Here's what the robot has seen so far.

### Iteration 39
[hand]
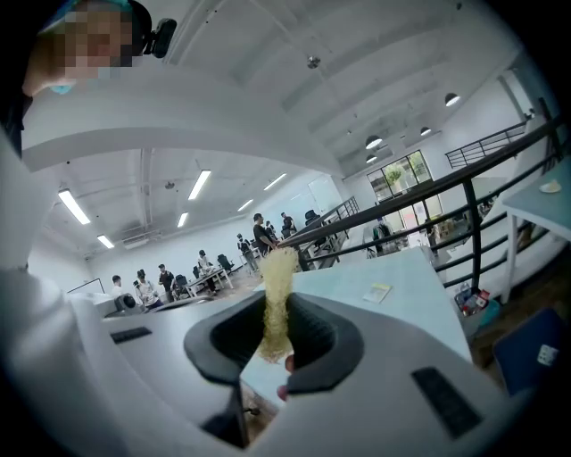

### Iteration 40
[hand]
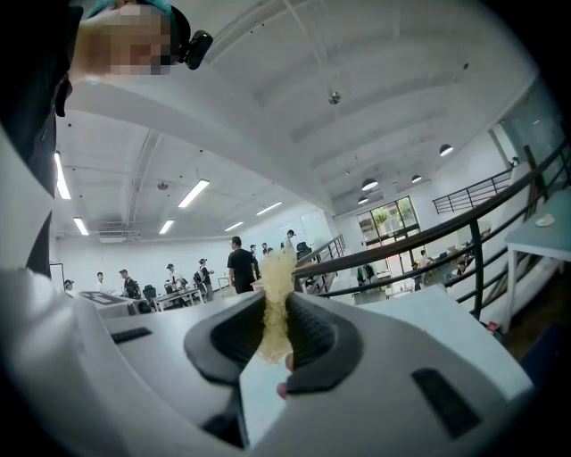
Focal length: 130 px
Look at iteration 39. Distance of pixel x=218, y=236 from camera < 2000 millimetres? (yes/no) no
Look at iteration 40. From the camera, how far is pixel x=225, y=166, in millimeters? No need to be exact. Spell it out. three thousand sixty-three millimetres
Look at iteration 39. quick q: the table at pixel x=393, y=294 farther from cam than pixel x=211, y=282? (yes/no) no
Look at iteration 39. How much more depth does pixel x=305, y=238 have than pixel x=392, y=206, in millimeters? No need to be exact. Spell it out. four hundred sixty-two millimetres
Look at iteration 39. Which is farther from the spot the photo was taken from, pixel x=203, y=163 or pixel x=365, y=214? pixel x=203, y=163
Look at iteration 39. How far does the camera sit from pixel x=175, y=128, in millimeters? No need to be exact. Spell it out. seven hundred fifty-one millimetres
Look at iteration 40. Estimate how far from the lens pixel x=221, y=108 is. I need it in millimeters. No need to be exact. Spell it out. nine hundred ninety-one millimetres
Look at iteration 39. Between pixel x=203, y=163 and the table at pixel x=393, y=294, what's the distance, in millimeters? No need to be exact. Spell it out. four thousand sixty-three millimetres
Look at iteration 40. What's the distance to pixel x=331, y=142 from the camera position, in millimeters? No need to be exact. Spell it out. three thousand one hundred eighty-four millimetres
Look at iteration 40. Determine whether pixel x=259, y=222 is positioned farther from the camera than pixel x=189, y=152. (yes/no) yes
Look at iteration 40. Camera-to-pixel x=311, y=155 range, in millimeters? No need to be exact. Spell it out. three thousand five hundred eighty-six millimetres
